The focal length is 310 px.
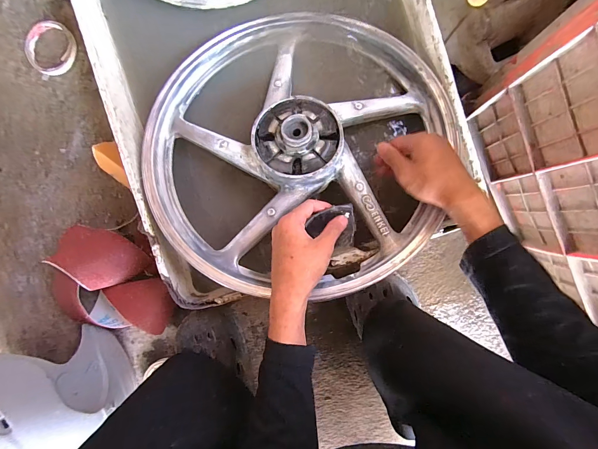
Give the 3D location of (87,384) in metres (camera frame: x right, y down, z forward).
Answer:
(-0.296, 0.225, 0.418)

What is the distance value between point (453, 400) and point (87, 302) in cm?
59.0

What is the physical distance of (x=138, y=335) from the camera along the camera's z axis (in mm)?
548

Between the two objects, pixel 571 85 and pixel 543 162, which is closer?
pixel 571 85

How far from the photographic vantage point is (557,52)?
1.083 feet

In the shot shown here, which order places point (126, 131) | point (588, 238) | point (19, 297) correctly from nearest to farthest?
1. point (588, 238)
2. point (126, 131)
3. point (19, 297)

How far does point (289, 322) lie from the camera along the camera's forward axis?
320 mm

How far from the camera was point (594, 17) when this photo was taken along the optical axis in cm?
29.1

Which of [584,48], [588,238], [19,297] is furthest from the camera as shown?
[19,297]

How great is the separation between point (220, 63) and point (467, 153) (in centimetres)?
40.6

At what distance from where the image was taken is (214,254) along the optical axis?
415mm

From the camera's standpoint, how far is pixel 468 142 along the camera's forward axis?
1.454 feet

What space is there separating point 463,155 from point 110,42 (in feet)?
1.858

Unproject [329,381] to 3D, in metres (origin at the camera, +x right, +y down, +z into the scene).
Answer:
(0.056, 0.288, 0.546)

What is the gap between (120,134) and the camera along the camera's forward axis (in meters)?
0.441

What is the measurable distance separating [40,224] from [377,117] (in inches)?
24.18

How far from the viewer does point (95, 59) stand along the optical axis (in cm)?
44.6

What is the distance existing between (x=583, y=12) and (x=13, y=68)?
836 millimetres

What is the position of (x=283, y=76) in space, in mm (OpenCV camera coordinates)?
(-24, -230, 490)

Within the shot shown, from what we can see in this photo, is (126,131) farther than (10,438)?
Yes

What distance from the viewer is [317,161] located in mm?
417

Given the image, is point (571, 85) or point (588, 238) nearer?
point (571, 85)

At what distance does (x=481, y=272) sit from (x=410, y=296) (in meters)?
0.173
